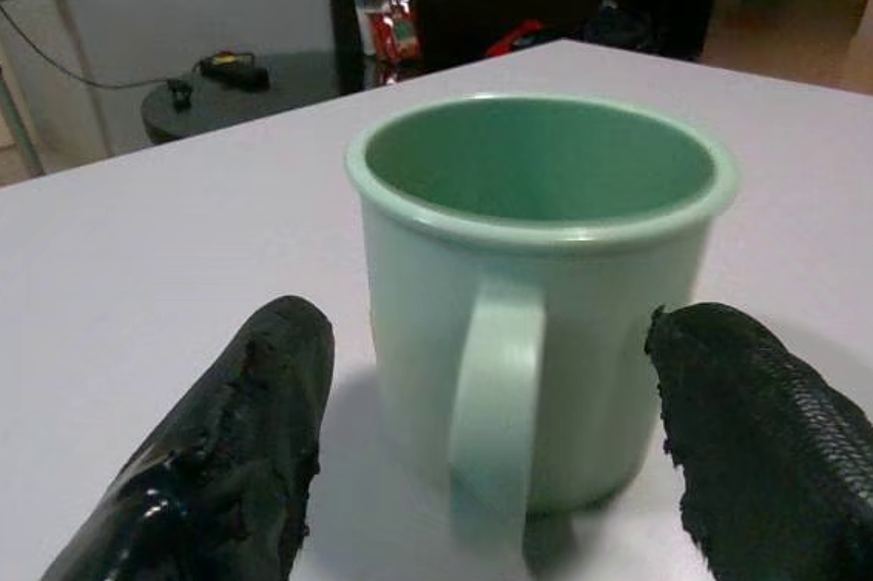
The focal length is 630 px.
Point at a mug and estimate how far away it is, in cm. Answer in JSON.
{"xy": [559, 201], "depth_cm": 18.9}
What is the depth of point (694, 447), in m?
0.085
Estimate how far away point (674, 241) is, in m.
0.114
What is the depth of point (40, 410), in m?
0.188
